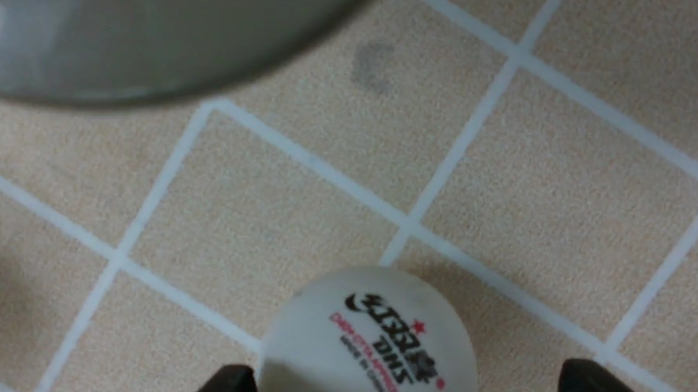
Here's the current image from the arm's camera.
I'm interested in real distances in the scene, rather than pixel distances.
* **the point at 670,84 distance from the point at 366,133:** 0.06 m.
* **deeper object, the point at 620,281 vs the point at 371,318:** The point at 620,281.
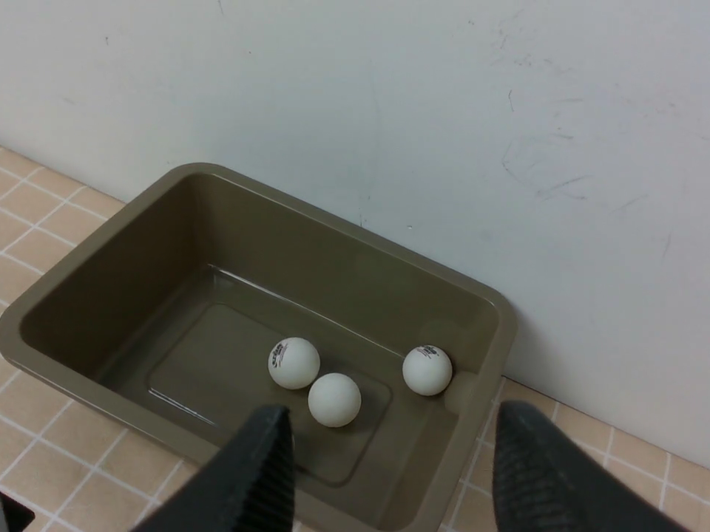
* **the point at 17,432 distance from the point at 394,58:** 0.37 m.
